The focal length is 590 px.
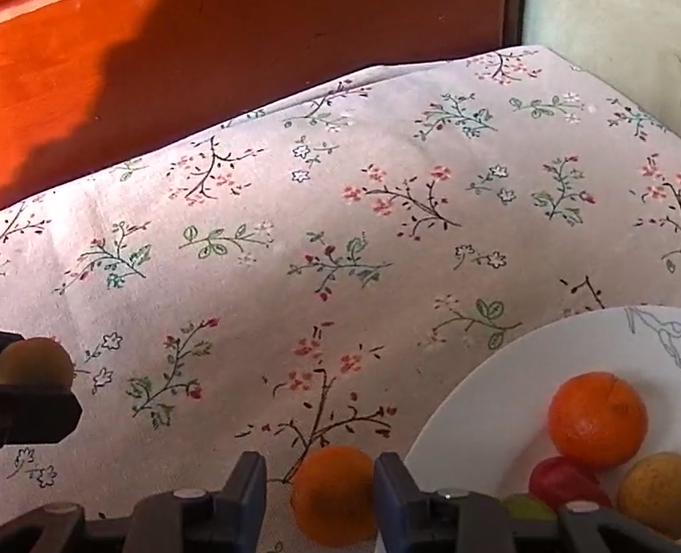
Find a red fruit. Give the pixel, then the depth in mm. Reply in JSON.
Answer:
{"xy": [561, 479], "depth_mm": 159}

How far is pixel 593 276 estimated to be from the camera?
9.35 inches

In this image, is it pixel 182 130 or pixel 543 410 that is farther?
pixel 182 130

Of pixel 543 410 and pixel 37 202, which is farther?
pixel 37 202

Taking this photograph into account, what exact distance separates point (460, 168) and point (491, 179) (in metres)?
0.016

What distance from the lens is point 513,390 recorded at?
0.191m

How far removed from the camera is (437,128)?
31.6cm

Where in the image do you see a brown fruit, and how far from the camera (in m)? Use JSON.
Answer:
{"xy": [660, 494], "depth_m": 0.146}

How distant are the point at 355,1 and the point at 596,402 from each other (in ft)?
0.886

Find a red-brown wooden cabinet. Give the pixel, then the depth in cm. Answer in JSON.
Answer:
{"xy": [131, 30], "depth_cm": 28.9}

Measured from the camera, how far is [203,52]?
0.315 metres

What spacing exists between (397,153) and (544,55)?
0.149m

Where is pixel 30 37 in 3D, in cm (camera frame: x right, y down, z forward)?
(-16.1, -13.0, 26.5)

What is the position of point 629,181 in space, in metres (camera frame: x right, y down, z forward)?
(0.148, -0.051, 0.276)

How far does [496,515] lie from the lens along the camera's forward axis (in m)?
0.086

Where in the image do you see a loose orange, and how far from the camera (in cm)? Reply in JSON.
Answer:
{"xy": [334, 494], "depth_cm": 15.4}

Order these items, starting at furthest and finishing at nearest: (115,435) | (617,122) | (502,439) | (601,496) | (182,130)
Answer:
(182,130), (617,122), (115,435), (502,439), (601,496)

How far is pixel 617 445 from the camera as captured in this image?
0.161 meters

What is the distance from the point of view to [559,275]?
9.39 inches

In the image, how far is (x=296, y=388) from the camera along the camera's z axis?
8.47 inches

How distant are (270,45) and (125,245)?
0.146 m
